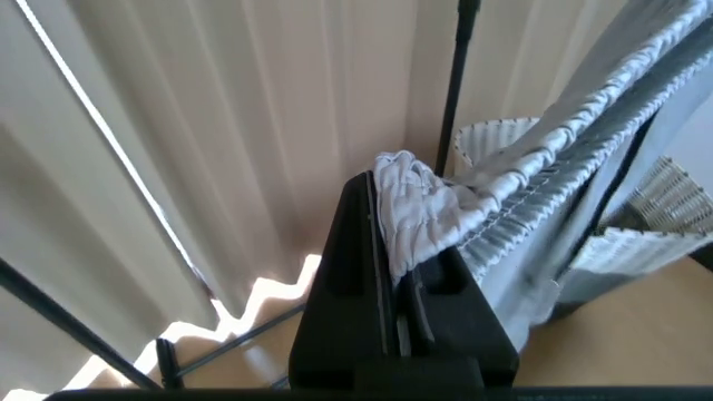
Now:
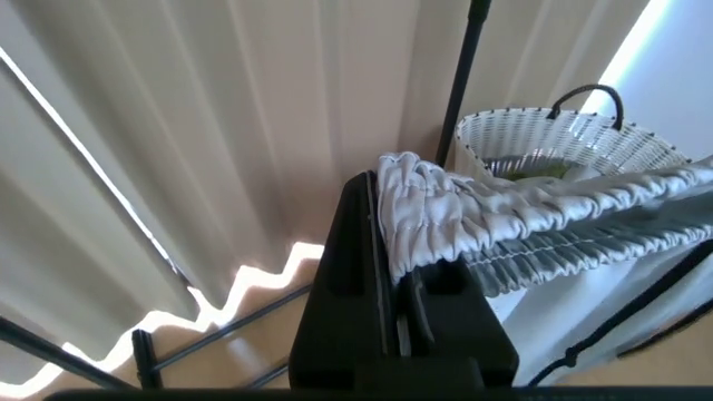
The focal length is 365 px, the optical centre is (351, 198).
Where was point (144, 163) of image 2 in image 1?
[176, 176]
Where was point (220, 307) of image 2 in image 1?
[238, 317]
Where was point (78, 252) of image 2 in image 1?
[113, 261]
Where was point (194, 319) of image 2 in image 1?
[214, 328]
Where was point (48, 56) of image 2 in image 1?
[107, 83]
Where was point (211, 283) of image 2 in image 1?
[231, 293]
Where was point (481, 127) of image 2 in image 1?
[478, 139]
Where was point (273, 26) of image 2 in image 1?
[288, 54]
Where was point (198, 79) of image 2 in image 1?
[225, 100]
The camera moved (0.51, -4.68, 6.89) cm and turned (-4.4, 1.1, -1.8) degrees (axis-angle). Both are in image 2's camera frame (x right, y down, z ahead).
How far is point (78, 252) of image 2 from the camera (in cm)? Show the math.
Same point in image 1: (113, 261)
Lens distortion: small
Corrected for the turn = (113, 261) rotated by (4.4, -1.1, 1.8) degrees = (104, 225)
Shift in y = 225 - 252 = -27 px
Pixels from centre = 225 - 198 = 27 px
Depth = (focal length · move down - pixels from centre · move ahead) / shift = (365 · (-4.68) - 27 · 6.89) / (-27) = (-1708.2 - 186.03) / (-27) = -1894.23 / (-27) = 70.2 cm
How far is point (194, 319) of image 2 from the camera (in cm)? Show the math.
Same point in image 1: (214, 328)
Lens distortion: small
Corrected for the turn = (214, 328) rotated by (4.4, -1.1, 1.8) degrees = (206, 294)
Shift in y = 294 - 319 = -25 px
Pixels from centre = 294 - 198 = 96 px
Depth = (focal length · move down - pixels from centre · move ahead) / shift = (365 · (-4.68) - 96 · 6.89) / (-25) = (-1708.2 - 661.44) / (-25) = -2369.64 / (-25) = 94.8 cm
